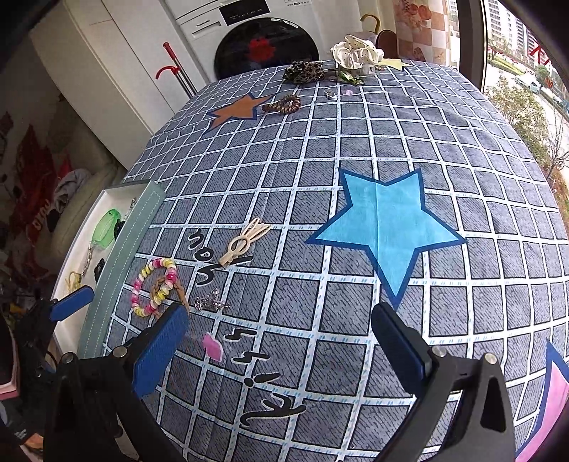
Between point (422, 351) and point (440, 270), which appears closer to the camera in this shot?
point (422, 351)

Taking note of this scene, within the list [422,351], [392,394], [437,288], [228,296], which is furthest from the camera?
[228,296]

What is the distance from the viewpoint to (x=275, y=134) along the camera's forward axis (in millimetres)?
266

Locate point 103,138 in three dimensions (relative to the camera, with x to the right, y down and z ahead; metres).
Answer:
(-0.810, -0.486, 0.682)

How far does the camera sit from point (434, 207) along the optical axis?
15.5 centimetres

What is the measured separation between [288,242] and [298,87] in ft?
1.092

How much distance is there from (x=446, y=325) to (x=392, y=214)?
0.100m

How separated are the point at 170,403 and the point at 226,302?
11.3 centimetres

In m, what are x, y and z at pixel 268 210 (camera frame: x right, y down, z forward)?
(-0.009, -0.030, 0.204)

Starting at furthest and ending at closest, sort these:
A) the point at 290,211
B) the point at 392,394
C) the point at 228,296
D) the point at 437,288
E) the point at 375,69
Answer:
1. the point at 375,69
2. the point at 290,211
3. the point at 228,296
4. the point at 437,288
5. the point at 392,394

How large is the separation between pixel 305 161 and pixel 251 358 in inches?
7.78

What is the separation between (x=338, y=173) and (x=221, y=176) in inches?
5.57

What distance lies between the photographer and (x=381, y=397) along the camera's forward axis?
0.103 metres

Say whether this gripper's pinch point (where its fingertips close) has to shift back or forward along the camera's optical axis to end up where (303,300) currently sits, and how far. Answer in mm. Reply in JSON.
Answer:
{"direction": "forward", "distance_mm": 25}

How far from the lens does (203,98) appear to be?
48.3cm

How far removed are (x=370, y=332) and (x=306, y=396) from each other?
6.0cm

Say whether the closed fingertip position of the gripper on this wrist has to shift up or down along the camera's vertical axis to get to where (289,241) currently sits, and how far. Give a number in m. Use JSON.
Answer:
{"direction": "up", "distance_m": 0.038}

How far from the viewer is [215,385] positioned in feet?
0.452

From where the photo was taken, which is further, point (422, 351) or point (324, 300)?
point (324, 300)

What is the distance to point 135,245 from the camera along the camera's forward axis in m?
0.238

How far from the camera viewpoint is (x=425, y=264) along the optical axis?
13.6 cm

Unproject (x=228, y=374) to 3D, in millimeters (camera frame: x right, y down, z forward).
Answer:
(-37, 99, 140)

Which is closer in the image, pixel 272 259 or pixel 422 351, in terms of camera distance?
pixel 422 351

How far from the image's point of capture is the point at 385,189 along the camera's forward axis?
6.98 inches

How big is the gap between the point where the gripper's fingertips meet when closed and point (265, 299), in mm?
35

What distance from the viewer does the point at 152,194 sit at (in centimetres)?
25.1

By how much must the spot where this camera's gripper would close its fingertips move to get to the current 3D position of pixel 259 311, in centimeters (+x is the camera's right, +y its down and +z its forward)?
(-1.5, 1.5, 2.9)
